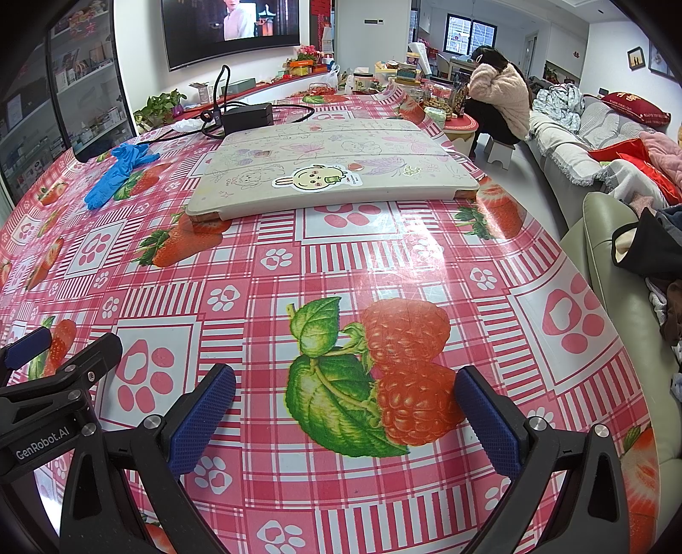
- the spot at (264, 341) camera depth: 12.3 centimeters
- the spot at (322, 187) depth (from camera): 18.2 centimeters
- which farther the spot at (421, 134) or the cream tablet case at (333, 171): the spot at (421, 134)
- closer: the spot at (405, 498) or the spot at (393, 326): the spot at (405, 498)
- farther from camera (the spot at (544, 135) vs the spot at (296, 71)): the spot at (296, 71)
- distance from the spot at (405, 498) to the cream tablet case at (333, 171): 21.9 centimeters
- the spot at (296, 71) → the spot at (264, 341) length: 327.5 centimeters
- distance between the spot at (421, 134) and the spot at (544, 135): 179.3 centimeters
